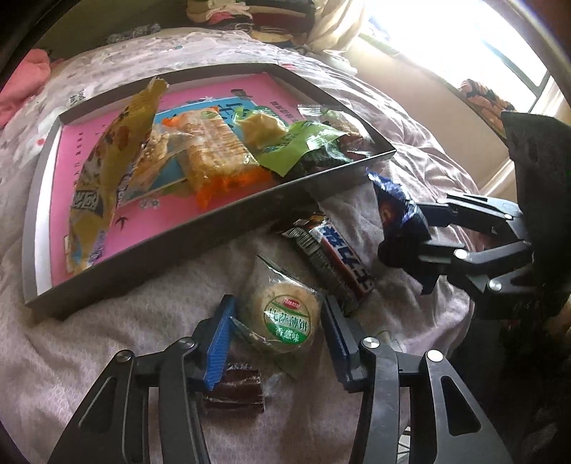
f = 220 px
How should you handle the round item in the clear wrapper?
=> Hold it gently by its sides so you don't crush what's inside or tear the wrapper.
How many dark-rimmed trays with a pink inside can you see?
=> Just one
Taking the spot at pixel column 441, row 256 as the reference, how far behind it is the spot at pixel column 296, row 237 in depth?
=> The gap is 4.0 centimeters.
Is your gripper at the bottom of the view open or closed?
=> Closed around an item
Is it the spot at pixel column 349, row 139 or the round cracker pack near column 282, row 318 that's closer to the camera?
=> The round cracker pack near column 282, row 318, by the look of it.
